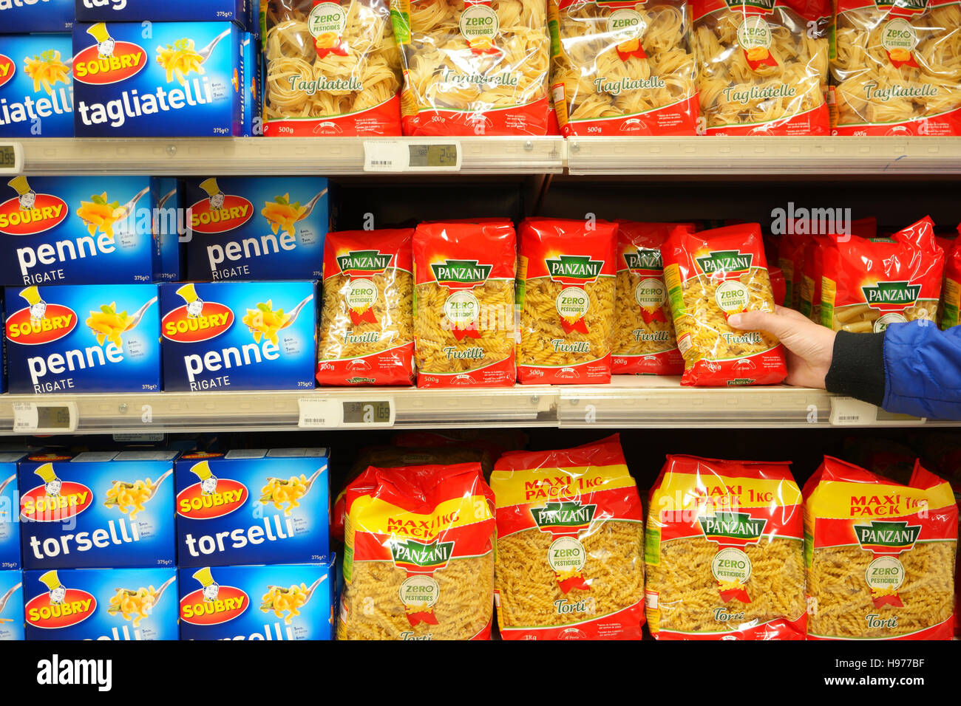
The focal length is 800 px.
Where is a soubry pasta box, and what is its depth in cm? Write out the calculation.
Pixel: (157, 80)
Endpoints: (73, 80), (240, 80)
Apparent span = 240 - 73 = 167 px
Actual span ~ 19.8 cm
Depth = focal length * actual span / apparent span = 800 * 19.8 / 167 = 94.9 cm
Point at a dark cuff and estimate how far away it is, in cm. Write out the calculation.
Pixel: (858, 367)
Endpoints: (855, 333), (860, 399)
Apparent span = sqrt((860 - 855)**2 + (399 - 333)**2) = 66 px
Actual span ~ 7.9 cm
Depth = focal length * actual span / apparent span = 800 * 7.9 / 66 = 95.8 cm
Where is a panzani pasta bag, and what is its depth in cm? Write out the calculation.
Pixel: (569, 545)
Endpoints: (563, 450), (573, 639)
Apparent span = sqrt((573 - 563)**2 + (639 - 450)**2) = 189 px
Actual span ~ 24.7 cm
Depth = focal length * actual span / apparent span = 800 * 24.7 / 189 = 104.6 cm
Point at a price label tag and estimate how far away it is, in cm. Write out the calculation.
Pixel: (412, 156)
Endpoints: (364, 156), (460, 156)
Apparent span = 460 - 364 = 96 px
Actual span ~ 11.5 cm
Depth = focal length * actual span / apparent span = 800 * 11.5 / 96 = 95.8 cm
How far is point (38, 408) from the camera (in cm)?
96.7
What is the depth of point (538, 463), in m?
1.080
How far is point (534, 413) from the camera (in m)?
0.986
